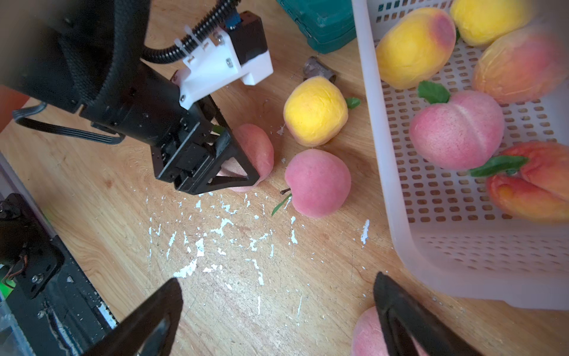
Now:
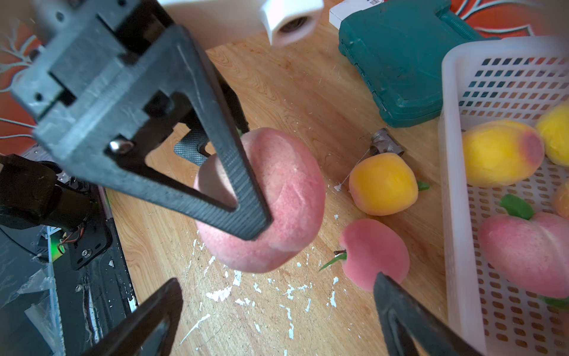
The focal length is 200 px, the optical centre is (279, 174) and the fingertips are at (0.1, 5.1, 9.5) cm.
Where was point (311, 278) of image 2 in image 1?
[270, 225]
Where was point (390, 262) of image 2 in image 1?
[329, 183]
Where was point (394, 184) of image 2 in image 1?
[320, 105]
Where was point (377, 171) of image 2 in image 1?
[302, 98]
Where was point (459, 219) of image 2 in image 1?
[378, 121]
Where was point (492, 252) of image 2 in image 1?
[420, 144]
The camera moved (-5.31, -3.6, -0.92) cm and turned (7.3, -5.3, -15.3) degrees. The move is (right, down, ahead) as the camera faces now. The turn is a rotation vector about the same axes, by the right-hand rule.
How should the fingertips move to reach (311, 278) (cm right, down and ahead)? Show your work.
Same point in image 1: (270, 225)
Lens distortion: small
Corrected for the turn = (270, 225) rotated by (-7.3, 5.3, 15.3) degrees = (271, 251)
Disparity in x = 271 - 311 = -40 px
Pixels from centre = 271 - 279 = -8 px
Depth = (focal length * move right - pixels from centre * move ahead) / disparity = (200 * (-5.31) - (-8) * (-0.92)) / (-40) = (-1062 - 7.36) / (-40) = -1069.36 / (-40) = 26.7 cm
Right of the camera: about 4.4 cm
Down from the camera: about 12.9 cm
Offset = (right, down, depth) - fingertips = (4.4, 12.9, 26.7) - (0.1, 5.1, 9.5) = (4.3, 7.8, 17.2) cm
Is that point where the fingertips would close? no
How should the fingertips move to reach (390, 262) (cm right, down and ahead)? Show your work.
Same point in image 1: (329, 183)
Lens distortion: small
Corrected for the turn = (329, 183) rotated by (-7.3, 5.3, 15.3) degrees = (342, 225)
Disparity in x = 342 - 390 = -48 px
Pixels from centre = 342 - 279 = 63 px
Depth = (focal length * move right - pixels from centre * move ahead) / disparity = (200 * (-5.31) - 63 * (-0.92)) / (-48) = (-1062 - (-57.96)) / (-48) = -1004.04 / (-48) = 20.9 cm
Right of the camera: about 11.7 cm
Down from the camera: about 8.6 cm
Offset = (right, down, depth) - fingertips = (11.7, 8.6, 20.9) - (0.1, 5.1, 9.5) = (11.6, 3.5, 11.4) cm
Is that point where the fingertips would close? no
